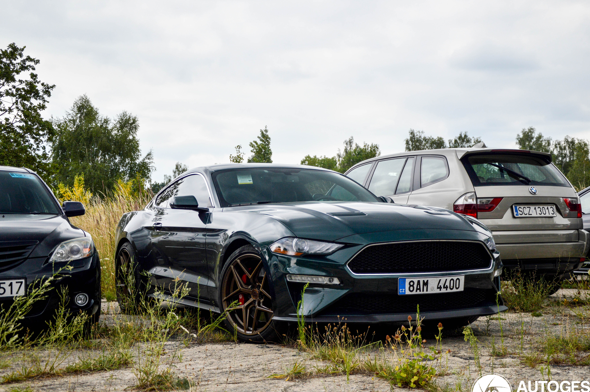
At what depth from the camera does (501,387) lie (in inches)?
118

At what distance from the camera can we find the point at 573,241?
682 centimetres

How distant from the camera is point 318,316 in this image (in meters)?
4.27

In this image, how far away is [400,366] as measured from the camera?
3.40 meters

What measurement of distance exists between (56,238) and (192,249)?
1.16m

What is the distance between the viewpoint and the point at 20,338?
4.54m

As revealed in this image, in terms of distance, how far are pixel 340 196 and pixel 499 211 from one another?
1.87 metres

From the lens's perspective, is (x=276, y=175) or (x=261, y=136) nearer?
(x=276, y=175)

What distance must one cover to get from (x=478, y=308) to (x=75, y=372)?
2929 mm

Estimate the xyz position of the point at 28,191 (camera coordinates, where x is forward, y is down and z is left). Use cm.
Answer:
(630, -5, 277)

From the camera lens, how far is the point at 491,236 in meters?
4.95

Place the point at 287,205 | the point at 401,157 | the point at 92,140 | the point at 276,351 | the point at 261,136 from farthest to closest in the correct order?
the point at 92,140 > the point at 261,136 > the point at 401,157 > the point at 287,205 > the point at 276,351

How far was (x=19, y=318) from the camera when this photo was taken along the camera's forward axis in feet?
12.7

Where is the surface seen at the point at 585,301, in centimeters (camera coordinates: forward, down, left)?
(643, 114, -313)

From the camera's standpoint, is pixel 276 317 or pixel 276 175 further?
pixel 276 175

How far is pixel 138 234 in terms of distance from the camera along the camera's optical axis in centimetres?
677

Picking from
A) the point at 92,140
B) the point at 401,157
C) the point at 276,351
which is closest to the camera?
the point at 276,351

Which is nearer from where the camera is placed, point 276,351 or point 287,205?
point 276,351

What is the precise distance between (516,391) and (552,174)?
4630mm

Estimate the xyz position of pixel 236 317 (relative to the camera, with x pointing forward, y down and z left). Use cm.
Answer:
(492, 100, 48)

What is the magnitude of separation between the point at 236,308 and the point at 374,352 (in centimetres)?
121

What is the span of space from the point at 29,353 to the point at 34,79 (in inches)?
1472

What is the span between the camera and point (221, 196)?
5646 mm
